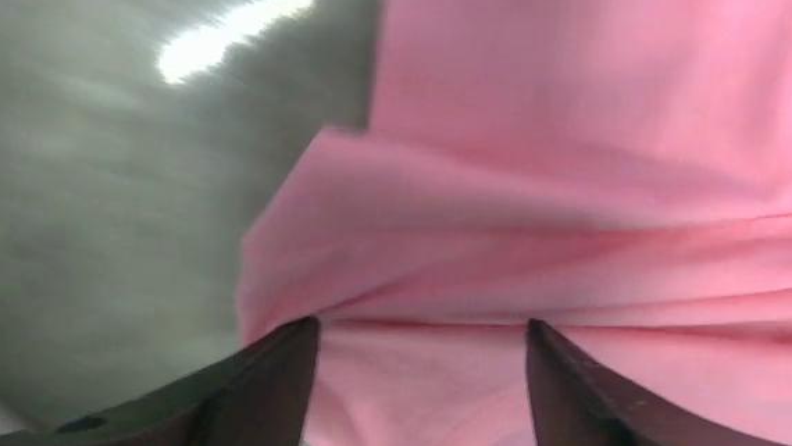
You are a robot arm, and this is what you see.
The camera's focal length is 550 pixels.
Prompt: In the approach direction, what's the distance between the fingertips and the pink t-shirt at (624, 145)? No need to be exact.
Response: 1 in

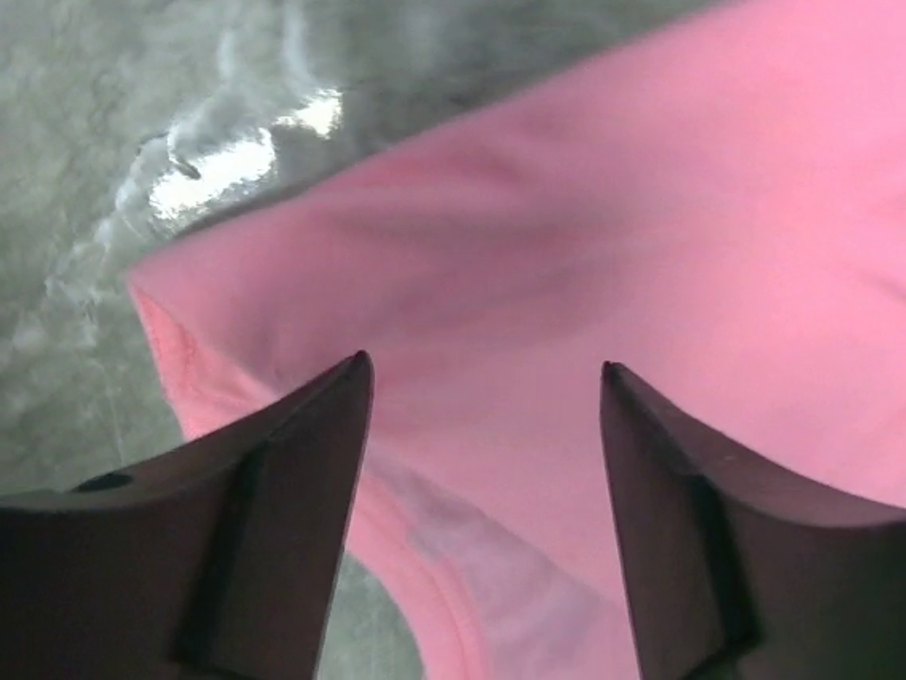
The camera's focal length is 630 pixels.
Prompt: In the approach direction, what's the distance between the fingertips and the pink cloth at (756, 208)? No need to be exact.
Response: 2 in

